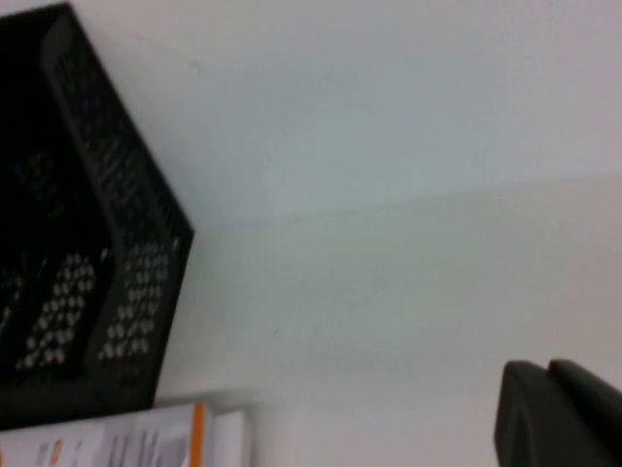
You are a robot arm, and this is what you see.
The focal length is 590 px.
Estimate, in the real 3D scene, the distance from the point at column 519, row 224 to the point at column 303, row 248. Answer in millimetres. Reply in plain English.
Straight-line distance, the point at column 519, row 224 to the point at column 303, row 248: 200 millimetres.
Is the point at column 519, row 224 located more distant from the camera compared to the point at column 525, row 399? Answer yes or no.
yes
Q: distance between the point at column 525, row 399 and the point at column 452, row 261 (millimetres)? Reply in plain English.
The direct distance between the point at column 525, row 399 and the point at column 452, row 261 works out to 434 millimetres.
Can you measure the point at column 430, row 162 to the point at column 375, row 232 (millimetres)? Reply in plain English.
Taking depth into account, the point at column 430, row 162 and the point at column 375, row 232 are 83 millimetres apart.
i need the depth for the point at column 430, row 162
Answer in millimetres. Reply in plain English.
The point at column 430, row 162 lies at roughly 557 millimetres from the camera.
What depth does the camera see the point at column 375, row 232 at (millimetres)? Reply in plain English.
The point at column 375, row 232 appears at a camera distance of 567 millimetres.
